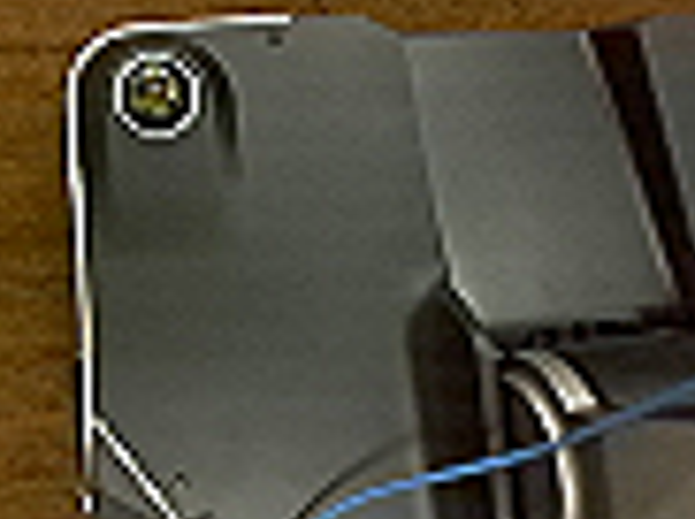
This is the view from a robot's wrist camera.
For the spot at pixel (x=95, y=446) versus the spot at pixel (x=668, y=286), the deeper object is the spot at pixel (x=668, y=286).
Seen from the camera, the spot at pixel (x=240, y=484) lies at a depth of 40 cm.
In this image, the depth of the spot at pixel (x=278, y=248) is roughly 44 cm.
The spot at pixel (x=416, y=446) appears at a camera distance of 43 cm.
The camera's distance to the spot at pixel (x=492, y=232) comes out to 50 cm.
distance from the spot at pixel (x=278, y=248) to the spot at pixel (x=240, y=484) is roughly 14 cm
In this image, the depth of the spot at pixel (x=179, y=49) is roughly 44 cm.
